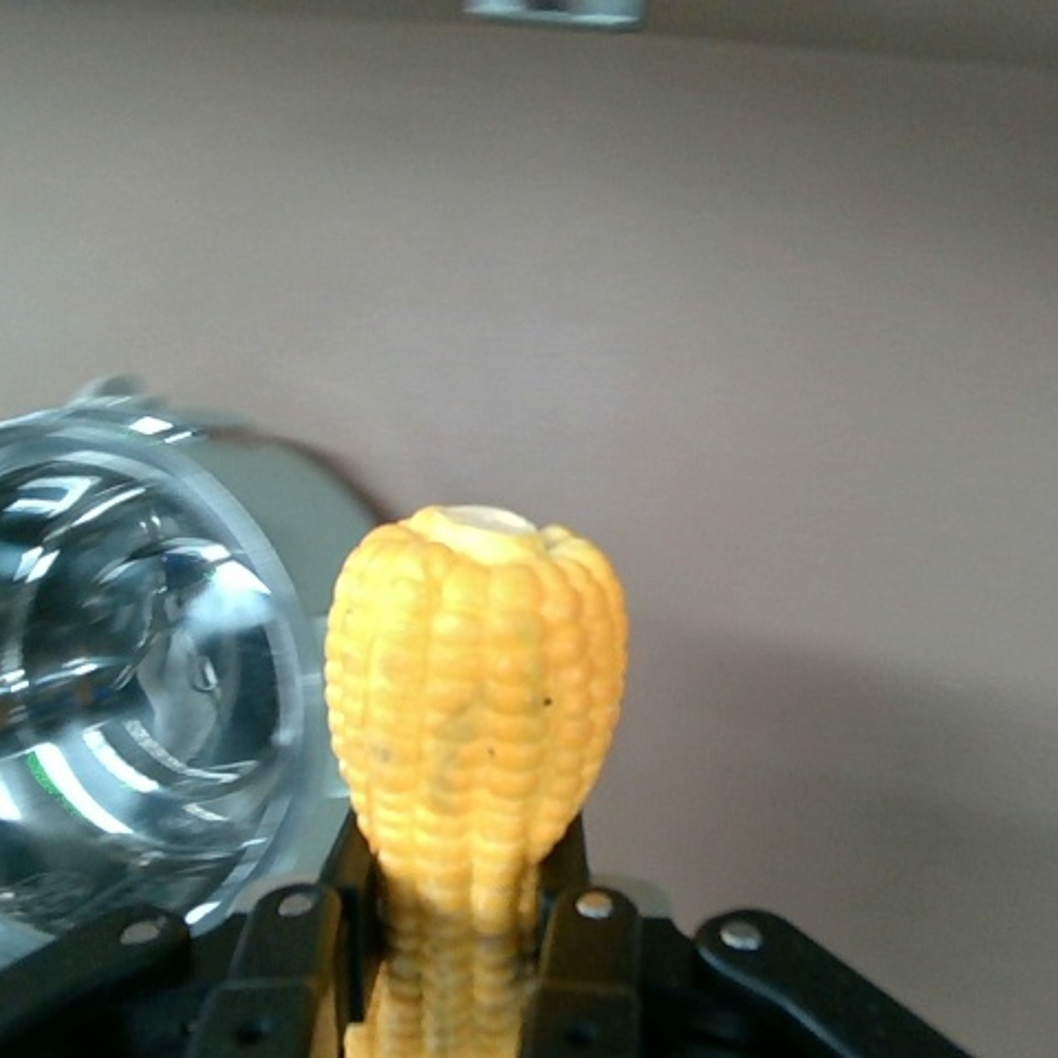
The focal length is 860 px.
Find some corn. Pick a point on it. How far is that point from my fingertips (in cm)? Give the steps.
Where the fingertips would meet: pixel (472, 843), depth ≈ 16.4 cm
Corn: pixel (474, 627), depth ≈ 12.0 cm
Forward = object depth - fingertip depth = 12.0 - 16.4 = -4.4 cm
Right of the fingertips ≈ 0.3 cm
Down from the fingertips ≈ -4.6 cm
Straight-line distance = √(forward² + right² + down²) = √((-4.4)² + 0.3² + (-4.6)²) = 6.4 cm
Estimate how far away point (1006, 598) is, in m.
0.392
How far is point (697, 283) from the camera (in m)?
0.417
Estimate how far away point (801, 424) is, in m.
0.411
